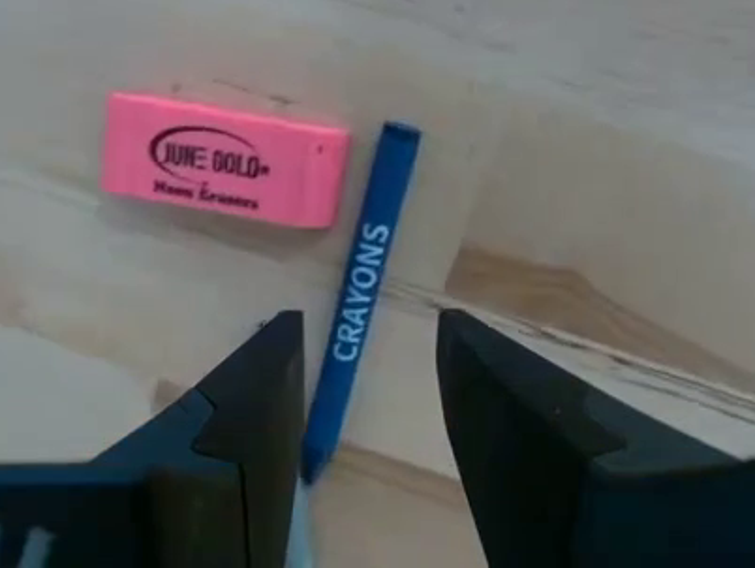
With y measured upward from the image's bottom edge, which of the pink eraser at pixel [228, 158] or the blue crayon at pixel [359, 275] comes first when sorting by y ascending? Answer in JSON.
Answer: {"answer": "the blue crayon"}
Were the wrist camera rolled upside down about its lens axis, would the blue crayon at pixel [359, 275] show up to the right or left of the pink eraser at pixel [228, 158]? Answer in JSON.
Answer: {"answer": "left"}
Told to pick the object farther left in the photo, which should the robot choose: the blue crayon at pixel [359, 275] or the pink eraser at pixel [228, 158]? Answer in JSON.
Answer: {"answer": "the pink eraser"}
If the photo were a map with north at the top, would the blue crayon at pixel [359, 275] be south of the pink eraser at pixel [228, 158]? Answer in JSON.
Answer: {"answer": "yes"}
